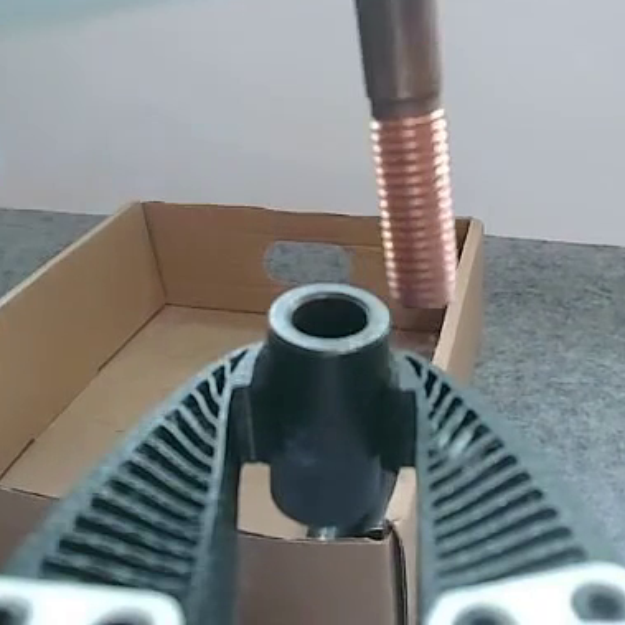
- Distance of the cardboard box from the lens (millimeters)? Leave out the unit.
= 342
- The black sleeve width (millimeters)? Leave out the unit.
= 22
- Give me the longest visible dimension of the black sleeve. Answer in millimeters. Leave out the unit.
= 39
